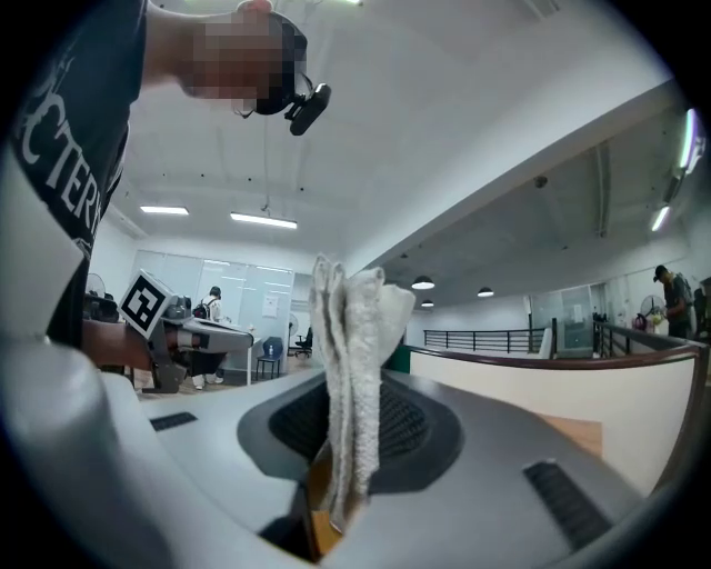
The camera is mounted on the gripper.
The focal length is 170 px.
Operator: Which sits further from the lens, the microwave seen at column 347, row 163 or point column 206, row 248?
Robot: No microwave in view.
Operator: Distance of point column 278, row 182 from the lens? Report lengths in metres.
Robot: 2.82 m.
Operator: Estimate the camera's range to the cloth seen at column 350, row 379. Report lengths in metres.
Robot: 0.08 m.
